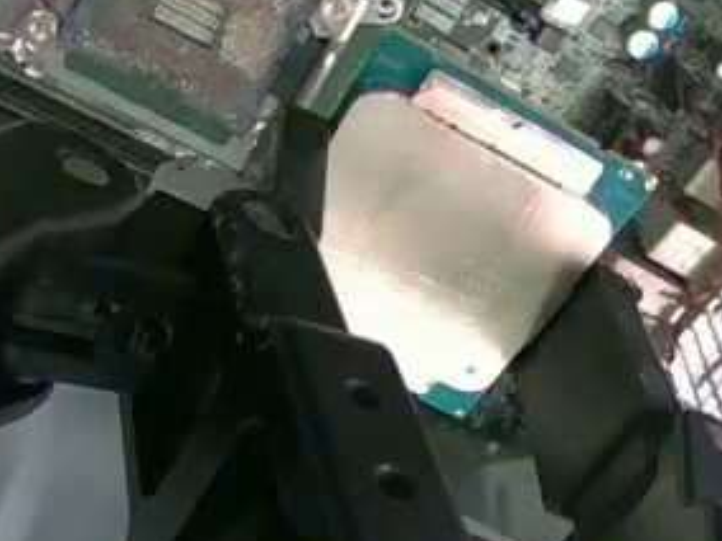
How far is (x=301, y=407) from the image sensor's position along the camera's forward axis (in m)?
0.08

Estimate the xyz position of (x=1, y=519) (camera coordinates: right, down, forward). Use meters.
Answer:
(-0.085, 0.059, 0.237)

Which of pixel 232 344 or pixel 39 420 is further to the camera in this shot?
pixel 39 420

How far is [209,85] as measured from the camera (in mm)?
293

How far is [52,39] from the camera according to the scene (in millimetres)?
287

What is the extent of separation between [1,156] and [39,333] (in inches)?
0.72

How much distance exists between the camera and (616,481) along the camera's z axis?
0.12m

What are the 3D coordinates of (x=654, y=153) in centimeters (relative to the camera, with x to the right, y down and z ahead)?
(8.5, -3.4, 29.1)

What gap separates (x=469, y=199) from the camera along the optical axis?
0.469ft

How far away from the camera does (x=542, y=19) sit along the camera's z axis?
0.27 m

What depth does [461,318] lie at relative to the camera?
0.506 ft

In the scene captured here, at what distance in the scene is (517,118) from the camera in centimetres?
13.8

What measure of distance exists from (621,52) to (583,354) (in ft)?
0.54

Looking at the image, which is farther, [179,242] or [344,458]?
[179,242]

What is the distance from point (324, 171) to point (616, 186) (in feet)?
0.14

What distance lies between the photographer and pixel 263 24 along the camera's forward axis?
0.28 metres

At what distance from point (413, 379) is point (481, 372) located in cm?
1.1

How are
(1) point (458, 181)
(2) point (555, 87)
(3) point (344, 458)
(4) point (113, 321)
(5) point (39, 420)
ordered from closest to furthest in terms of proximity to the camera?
(3) point (344, 458) → (4) point (113, 321) → (1) point (458, 181) → (5) point (39, 420) → (2) point (555, 87)

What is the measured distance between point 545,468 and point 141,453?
62mm

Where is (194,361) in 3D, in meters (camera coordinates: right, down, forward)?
(-0.018, 0.010, 0.108)

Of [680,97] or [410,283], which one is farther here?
[680,97]

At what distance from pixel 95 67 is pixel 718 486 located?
232mm

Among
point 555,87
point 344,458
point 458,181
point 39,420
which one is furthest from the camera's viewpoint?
point 555,87
